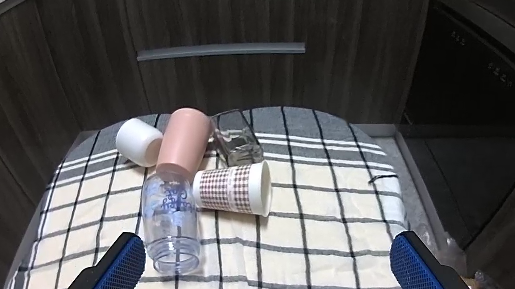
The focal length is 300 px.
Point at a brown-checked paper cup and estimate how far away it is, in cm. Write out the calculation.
Position in the image: (233, 188)
Endpoints: (232, 167), (232, 212)
Size in pixels = 212 − 167 = 45 px
Actual size ≈ 5.7 cm
Distance = focal length × actual size ÷ size in pixels = 300 × 5.7 ÷ 45 = 38.0 cm
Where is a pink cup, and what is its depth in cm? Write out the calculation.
Position in the image: (184, 143)
Endpoints: (163, 134), (206, 149)
Size in pixels = √((206 − 163)² + (149 − 134)²) = 46 px
Actual size ≈ 7.0 cm
Distance = focal length × actual size ÷ size in pixels = 300 × 7.0 ÷ 46 = 45.7 cm
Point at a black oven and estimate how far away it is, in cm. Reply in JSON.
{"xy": [482, 116], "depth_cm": 61.2}
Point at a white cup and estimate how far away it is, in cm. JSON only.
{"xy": [138, 142], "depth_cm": 43.9}
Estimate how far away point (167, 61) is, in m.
0.986
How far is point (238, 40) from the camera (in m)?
0.947
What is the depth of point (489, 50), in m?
0.549
